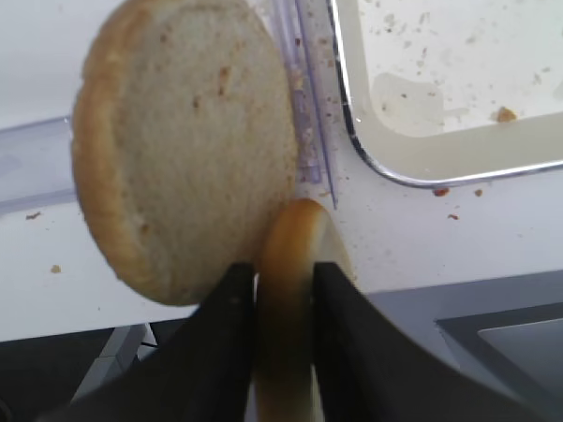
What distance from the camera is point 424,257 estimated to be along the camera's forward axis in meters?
0.20

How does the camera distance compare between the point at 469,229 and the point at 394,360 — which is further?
the point at 469,229

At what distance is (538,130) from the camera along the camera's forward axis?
0.528 feet

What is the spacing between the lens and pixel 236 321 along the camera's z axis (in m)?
0.09

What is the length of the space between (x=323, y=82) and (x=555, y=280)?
36.0 cm

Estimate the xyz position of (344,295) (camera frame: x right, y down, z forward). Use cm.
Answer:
(1.3, 1.8, 9.8)

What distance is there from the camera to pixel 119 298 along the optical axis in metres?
0.22

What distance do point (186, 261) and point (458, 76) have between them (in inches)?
4.56

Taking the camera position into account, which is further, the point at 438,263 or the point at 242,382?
the point at 438,263

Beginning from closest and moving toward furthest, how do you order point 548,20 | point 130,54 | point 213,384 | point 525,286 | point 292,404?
point 213,384 < point 130,54 < point 292,404 < point 548,20 < point 525,286

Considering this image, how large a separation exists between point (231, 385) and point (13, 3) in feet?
0.51

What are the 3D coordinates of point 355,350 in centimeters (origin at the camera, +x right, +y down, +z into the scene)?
(1.2, 2.3, 7.7)

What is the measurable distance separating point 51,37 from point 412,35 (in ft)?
0.42

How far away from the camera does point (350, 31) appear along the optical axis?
0.15 meters

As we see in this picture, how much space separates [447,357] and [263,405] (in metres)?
0.35

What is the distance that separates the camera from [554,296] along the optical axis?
42.5 centimetres

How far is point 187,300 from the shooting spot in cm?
11.1

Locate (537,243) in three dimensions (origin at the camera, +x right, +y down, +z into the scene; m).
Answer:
(0.105, 0.013, 0.192)

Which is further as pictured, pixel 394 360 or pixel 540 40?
pixel 540 40

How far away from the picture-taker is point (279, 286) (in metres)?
0.11

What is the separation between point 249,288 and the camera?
0.346ft

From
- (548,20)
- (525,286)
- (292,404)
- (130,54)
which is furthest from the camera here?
(525,286)

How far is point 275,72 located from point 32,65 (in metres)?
0.10
